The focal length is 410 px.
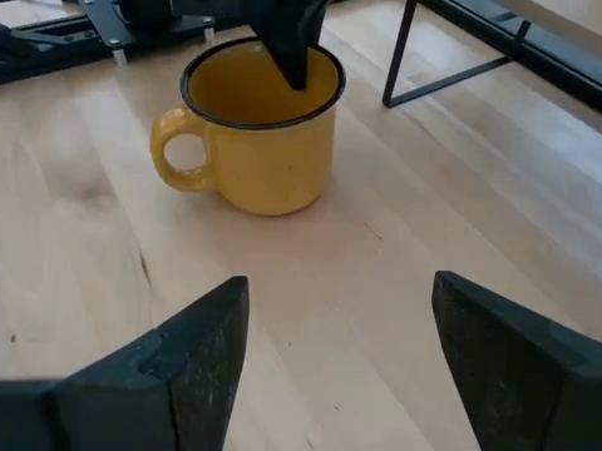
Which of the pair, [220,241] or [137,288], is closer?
[137,288]

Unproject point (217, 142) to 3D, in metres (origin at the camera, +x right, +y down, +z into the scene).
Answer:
(-0.056, -0.056, 0.276)

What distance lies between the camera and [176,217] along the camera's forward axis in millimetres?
323

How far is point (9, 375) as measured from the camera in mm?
244

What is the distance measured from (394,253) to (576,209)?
174 mm

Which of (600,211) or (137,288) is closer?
(137,288)

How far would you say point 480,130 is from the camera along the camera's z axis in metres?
0.41

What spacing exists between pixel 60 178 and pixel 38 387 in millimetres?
362

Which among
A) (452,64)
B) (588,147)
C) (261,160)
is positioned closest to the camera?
(261,160)

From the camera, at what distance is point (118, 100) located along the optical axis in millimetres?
411

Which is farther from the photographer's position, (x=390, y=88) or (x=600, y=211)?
(x=390, y=88)

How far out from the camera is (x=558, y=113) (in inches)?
17.02

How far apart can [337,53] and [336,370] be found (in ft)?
1.23

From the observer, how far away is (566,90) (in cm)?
45.7

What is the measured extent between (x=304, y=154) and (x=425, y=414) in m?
0.18

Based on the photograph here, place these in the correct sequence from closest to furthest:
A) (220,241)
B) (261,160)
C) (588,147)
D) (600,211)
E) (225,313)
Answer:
(225,313) → (261,160) → (220,241) → (600,211) → (588,147)

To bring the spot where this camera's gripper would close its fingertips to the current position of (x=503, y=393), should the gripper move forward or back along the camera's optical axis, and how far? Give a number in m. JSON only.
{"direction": "back", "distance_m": 0.033}

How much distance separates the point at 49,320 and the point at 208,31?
36.6 cm

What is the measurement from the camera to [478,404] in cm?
8.5

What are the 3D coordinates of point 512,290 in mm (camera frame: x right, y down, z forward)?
(155, 47, 297)

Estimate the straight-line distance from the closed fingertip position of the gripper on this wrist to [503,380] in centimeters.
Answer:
4.4

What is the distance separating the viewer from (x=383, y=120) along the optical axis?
0.41 m

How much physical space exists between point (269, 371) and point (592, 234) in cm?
28.5

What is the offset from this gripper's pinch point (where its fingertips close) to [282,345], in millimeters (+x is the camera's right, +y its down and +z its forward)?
(-23, 59, 155)

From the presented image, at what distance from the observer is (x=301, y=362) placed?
257 millimetres

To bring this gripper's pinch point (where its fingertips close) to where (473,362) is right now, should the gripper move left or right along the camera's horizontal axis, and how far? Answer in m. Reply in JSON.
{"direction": "right", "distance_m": 0.026}

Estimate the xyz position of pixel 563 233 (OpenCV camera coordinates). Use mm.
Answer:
(216, 7, 331)
